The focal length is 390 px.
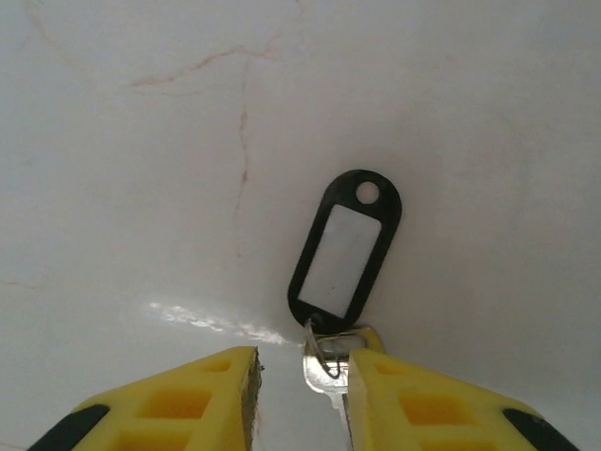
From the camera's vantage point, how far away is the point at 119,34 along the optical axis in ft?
0.376

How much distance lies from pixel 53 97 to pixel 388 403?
130 mm

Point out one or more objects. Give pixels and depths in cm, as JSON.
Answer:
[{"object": "keys", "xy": [345, 249], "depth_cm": 11.0}]

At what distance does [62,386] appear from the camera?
0.139 m

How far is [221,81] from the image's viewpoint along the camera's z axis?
111mm

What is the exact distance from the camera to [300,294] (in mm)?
115

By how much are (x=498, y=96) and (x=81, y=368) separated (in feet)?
0.517

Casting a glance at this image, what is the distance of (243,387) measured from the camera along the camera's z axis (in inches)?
2.93

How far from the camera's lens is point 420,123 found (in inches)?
4.02

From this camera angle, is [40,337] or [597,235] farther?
[40,337]

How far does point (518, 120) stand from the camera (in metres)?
0.097

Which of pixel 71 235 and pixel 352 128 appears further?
pixel 71 235

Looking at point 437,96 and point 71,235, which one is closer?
point 437,96

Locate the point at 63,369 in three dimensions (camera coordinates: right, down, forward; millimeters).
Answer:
(-85, 52, 138)

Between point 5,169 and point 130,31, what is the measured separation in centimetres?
6.5

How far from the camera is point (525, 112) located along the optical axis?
9.7 centimetres

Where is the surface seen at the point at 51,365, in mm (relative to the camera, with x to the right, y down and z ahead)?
(-90, 51, 139)

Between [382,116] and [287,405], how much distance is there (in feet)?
0.301
